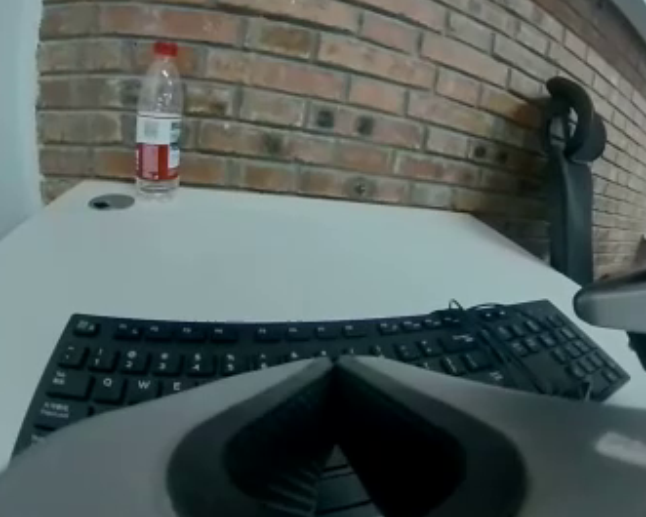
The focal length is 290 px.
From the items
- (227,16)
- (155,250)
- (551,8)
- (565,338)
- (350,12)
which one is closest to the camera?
(565,338)

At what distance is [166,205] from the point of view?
15.51 inches

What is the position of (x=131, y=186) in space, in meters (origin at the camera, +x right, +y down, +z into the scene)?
(-0.319, -0.113, 0.430)

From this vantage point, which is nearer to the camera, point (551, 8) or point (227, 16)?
point (227, 16)

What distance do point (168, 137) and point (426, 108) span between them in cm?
45.6

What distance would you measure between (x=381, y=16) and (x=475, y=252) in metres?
0.43

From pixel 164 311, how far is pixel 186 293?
0.091ft

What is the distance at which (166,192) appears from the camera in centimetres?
39.4

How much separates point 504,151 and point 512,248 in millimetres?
266

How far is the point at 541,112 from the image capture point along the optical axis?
1.865 ft

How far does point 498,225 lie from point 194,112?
0.74m

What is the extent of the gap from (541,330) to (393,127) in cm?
41.9

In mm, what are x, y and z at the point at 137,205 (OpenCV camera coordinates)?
(-264, -69, 374)

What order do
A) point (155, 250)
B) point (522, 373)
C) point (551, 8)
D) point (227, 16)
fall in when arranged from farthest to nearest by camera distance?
point (551, 8) > point (227, 16) > point (155, 250) > point (522, 373)

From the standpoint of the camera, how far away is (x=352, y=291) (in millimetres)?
300

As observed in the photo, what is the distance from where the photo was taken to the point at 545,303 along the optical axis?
0.29 metres

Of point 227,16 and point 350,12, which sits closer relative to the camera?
point 227,16

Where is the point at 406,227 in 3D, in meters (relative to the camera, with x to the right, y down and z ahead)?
(0.144, -0.052, 0.493)

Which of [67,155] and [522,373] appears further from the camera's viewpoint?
[67,155]

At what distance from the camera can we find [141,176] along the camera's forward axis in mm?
370

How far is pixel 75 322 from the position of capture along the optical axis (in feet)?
0.53

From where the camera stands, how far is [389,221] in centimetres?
49.8

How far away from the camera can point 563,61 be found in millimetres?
514
